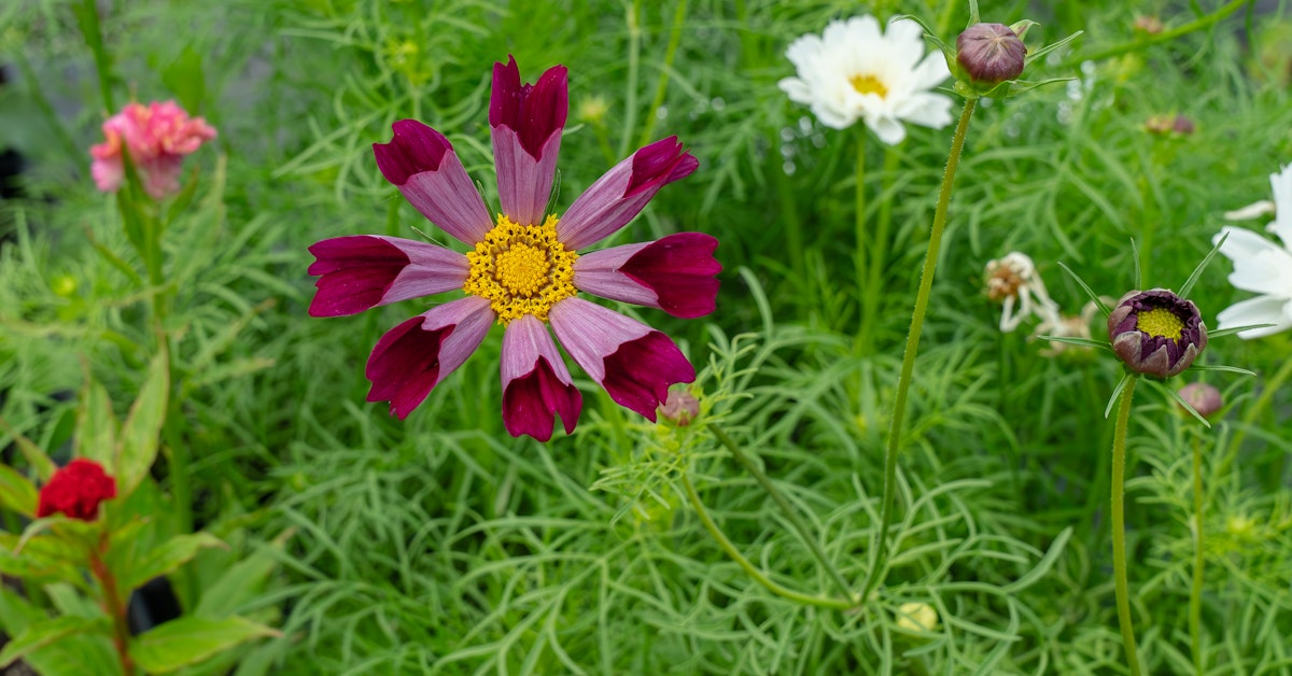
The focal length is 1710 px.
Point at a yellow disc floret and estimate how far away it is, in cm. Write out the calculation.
Pixel: (521, 269)
Edges: (466, 278), (577, 257)
Size in pixels = sqrt((577 - 466)^2 + (278 - 257)^2) = 113 px
Actual size: about 2.0 cm
Depth = focal length * actual size / size in pixels = 1710 * 2.0 / 113 = 30.3 cm
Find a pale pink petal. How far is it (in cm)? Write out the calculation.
Pixel: (380, 272)
Edges: (309, 272), (466, 264)
Size in pixels = sqrt((466 - 309)^2 + (272 - 264)^2) = 157 px
Actual size: about 2.7 cm
Depth = focal length * actual size / size in pixels = 1710 * 2.7 / 157 = 29.4 cm
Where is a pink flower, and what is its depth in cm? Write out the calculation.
Pixel: (522, 268)
Edges: (317, 244), (716, 295)
Size in pixels = sqrt((716 - 317)^2 + (295 - 244)^2) = 402 px
Actual size: about 7.0 cm
Depth = focal length * actual size / size in pixels = 1710 * 7.0 / 402 = 29.8 cm
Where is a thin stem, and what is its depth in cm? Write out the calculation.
Pixel: (916, 342)
Edges: (866, 594), (970, 98)
Size in pixels = sqrt((970 - 866)^2 + (594 - 98)^2) = 507 px
Actual size: about 8.6 cm
Depth = focal length * actual size / size in pixels = 1710 * 8.6 / 507 = 29.0 cm
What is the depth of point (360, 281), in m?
0.293
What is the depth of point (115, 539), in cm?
41.2
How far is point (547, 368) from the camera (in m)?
0.298
